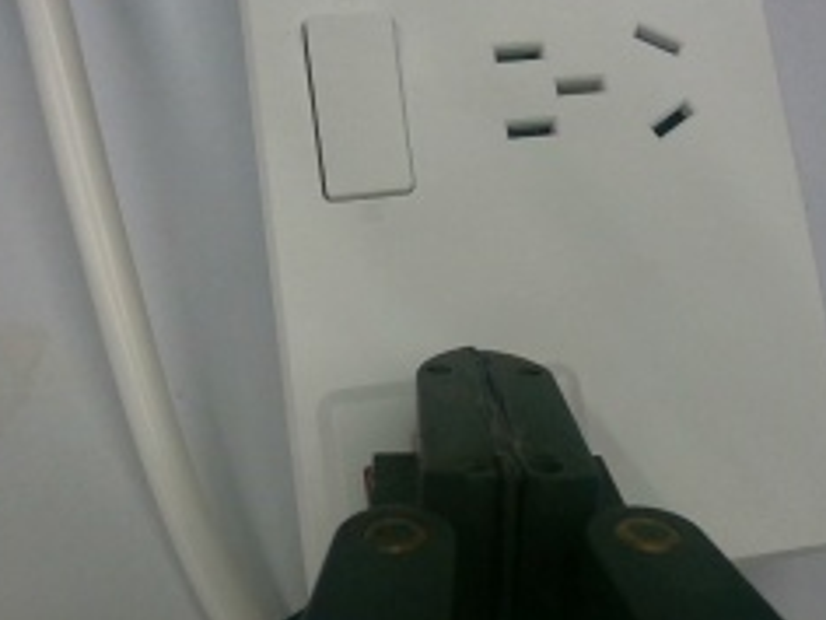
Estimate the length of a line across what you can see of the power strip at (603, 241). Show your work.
Physical span ≈ 8.2 cm
Opposite edges: (276, 278), (801, 219)
Apparent span = √((801 - 276)² + (278 - 219)²) = 528 px
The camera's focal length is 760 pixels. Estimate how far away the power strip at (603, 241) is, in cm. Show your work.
Distance = focal length · physical span / apparent span = 760 · 8.2 / 528 = 11.8 cm
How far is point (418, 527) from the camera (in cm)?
7.3
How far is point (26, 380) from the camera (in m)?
0.131
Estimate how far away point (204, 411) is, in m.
0.133
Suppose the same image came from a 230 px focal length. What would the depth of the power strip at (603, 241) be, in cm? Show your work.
Distance = focal length · physical span / apparent span = 230 · 8.2 / 528 = 3.6 cm
